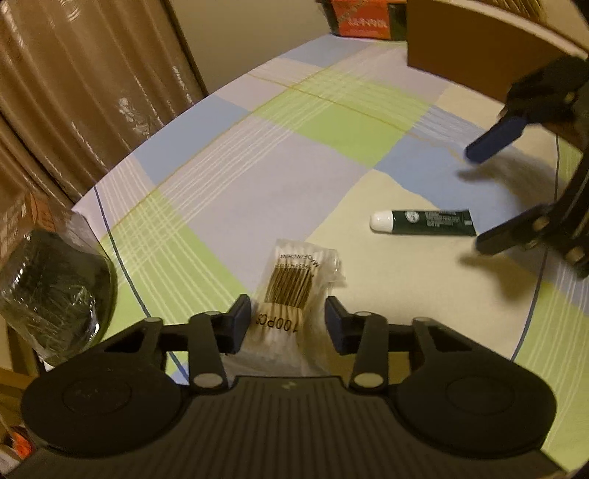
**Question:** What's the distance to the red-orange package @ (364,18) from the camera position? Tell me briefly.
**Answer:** Estimated at 0.356 m.

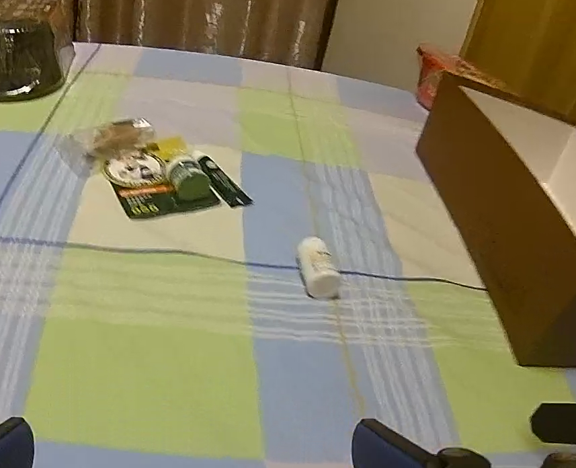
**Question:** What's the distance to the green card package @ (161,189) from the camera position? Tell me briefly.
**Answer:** Estimated at 0.438 m.

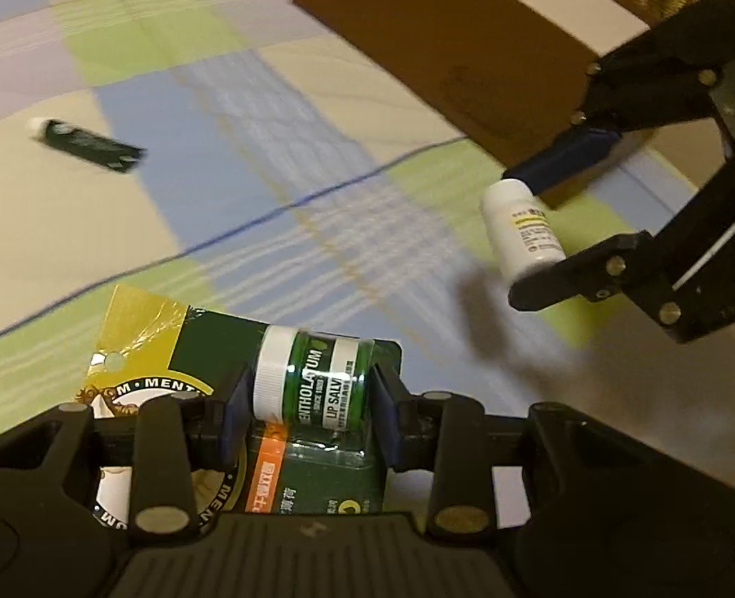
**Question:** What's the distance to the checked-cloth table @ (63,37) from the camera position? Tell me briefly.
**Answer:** Estimated at 0.329 m.

